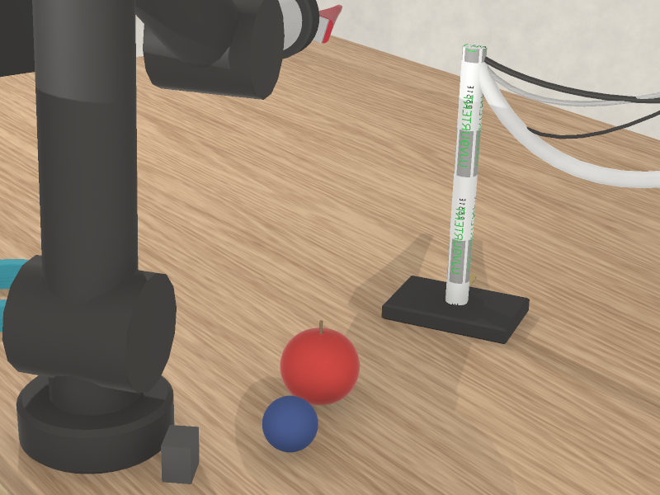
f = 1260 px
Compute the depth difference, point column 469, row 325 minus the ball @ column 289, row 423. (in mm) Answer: 193 mm.
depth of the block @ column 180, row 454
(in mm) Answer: 845 mm.
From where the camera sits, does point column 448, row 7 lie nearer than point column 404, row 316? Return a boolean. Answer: False
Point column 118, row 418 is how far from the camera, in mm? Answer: 863 mm.
